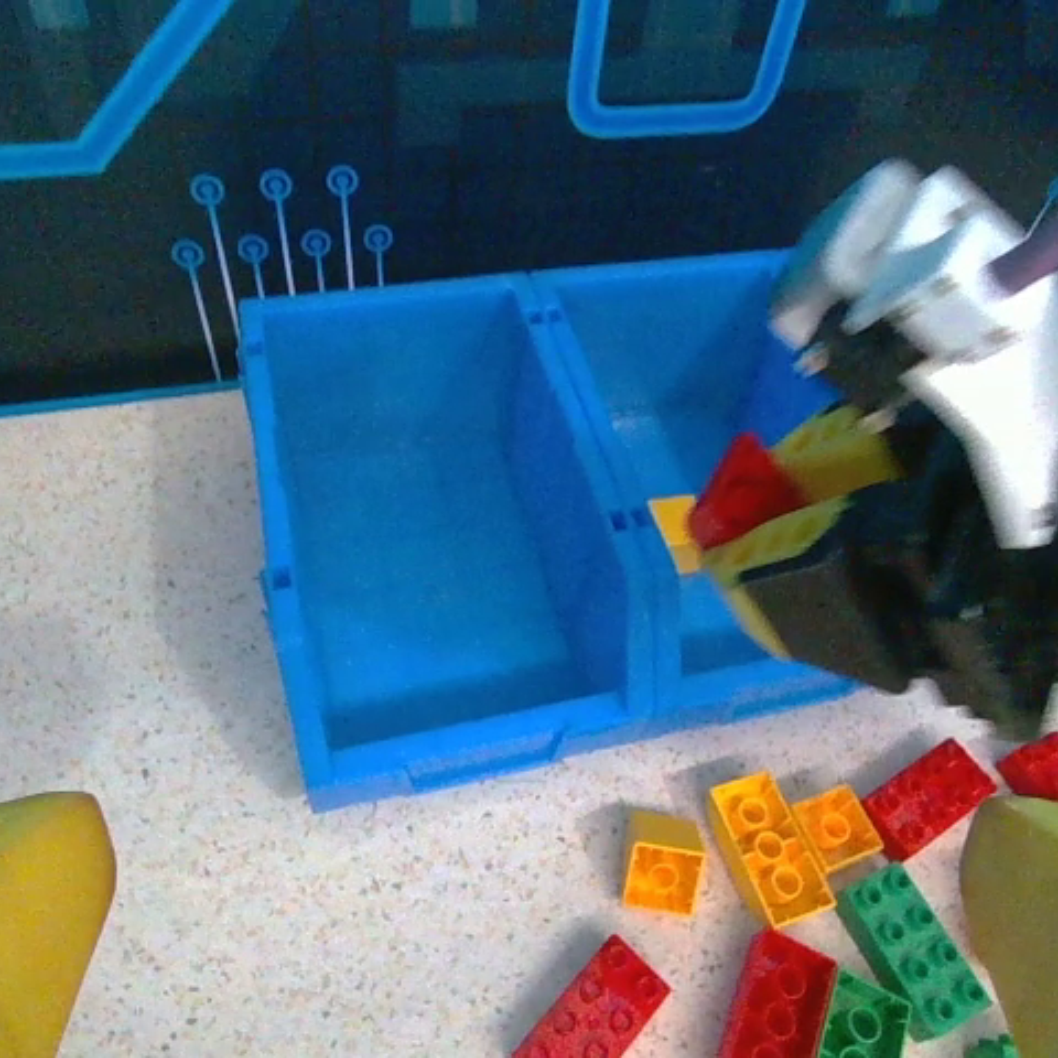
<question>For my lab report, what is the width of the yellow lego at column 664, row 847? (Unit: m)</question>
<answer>Best guess: 0.034 metres.</answer>
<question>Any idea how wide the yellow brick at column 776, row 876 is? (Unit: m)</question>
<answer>0.036 metres or so.</answer>
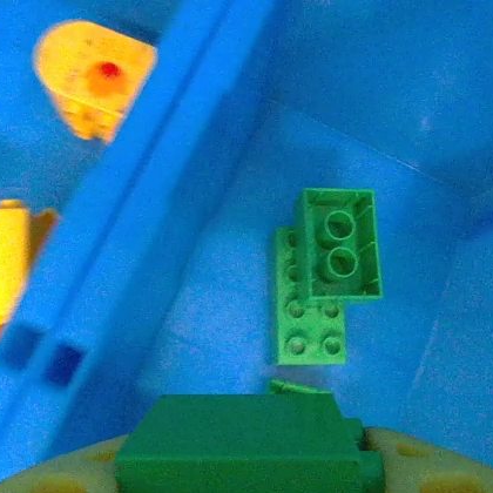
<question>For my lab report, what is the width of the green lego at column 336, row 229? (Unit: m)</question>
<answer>Best guess: 0.034 metres.</answer>
